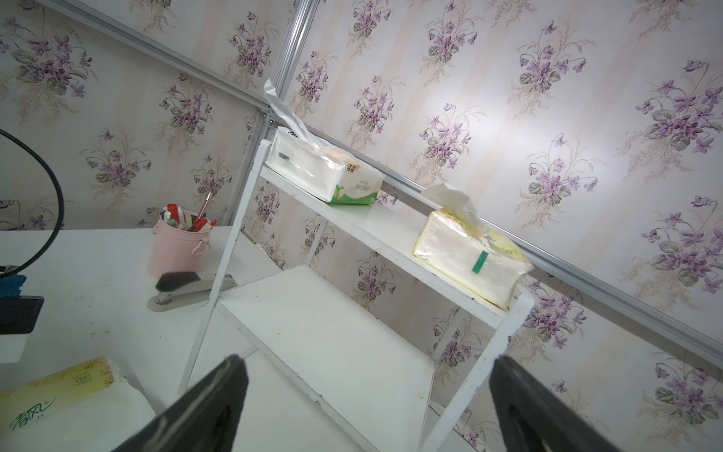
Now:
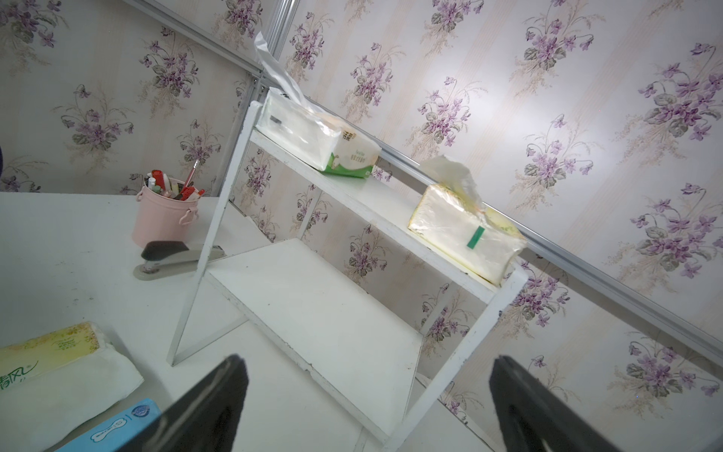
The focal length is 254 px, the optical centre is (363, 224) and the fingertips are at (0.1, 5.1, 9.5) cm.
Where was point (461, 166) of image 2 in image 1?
[461, 194]
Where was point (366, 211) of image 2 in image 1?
[371, 239]
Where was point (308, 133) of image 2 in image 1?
[314, 167]
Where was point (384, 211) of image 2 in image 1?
[389, 239]
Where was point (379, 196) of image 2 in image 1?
[384, 223]
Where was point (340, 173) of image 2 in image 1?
[345, 202]
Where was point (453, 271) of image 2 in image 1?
[459, 297]
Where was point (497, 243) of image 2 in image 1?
[502, 267]
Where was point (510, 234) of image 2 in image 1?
[514, 257]
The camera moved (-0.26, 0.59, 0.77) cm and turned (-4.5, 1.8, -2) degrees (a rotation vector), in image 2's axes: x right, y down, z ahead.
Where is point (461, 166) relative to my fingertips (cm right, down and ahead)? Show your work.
In image 1: (461, 194)
Lens distortion: small, but non-square pixels can throw off triangulation
Depth by eye ≈ 20.4 cm
Right of the camera ≈ 7.8 cm
Down from the camera ≈ -4.3 cm
From the fingertips = (right, down, depth) − fingertips = (7.8, -4.3, 20.4) − (0.1, 5.1, 9.5) = (7.7, -9.4, 10.9) cm
Would closing now pinch that exact spot? no
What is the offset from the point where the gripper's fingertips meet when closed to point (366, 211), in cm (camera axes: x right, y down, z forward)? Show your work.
In image 1: (371, 239)
Lens distortion: small
Corrected for the turn = (371, 239) rotated by (4.5, -1.8, 2) degrees = (363, 219)
Shift in y = 219 − 211 = 8 px, too small to triangulate
Depth by eye ≈ 23.2 cm
Right of the camera = (x − centre x) × depth / focal length = (366 − 363) × 23.2 / 254 = 0.3 cm
Down from the camera = (y − centre y) × depth / focal length = (211 − 224) × 23.2 / 254 = -1.2 cm
From the fingertips = (right, down, depth) − fingertips = (0.3, -1.2, 23.2) − (0.1, 5.1, 9.5) = (0.2, -6.3, 13.7) cm
Would closing now pinch that exact spot? no
